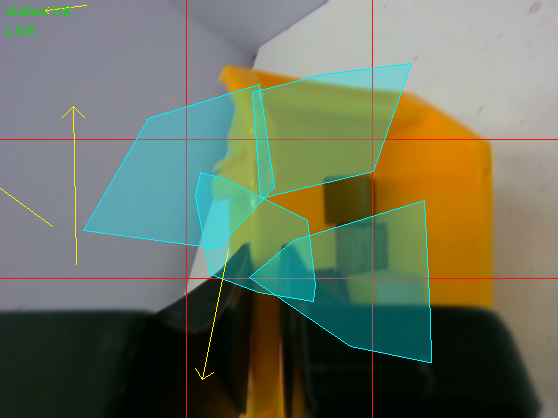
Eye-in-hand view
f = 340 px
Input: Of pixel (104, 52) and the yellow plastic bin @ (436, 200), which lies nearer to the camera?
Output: yellow plastic bin @ (436, 200)
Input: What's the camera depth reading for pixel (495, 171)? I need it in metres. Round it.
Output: 0.24
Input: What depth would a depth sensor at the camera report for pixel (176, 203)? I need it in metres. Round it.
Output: 0.60
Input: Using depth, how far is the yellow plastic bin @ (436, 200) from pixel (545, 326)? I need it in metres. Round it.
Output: 0.09
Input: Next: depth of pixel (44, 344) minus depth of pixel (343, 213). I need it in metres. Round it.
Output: -0.19
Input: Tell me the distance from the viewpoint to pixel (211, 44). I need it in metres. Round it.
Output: 0.64
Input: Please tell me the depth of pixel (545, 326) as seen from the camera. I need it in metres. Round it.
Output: 0.19
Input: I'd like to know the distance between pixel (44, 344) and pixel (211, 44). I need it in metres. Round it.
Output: 0.70
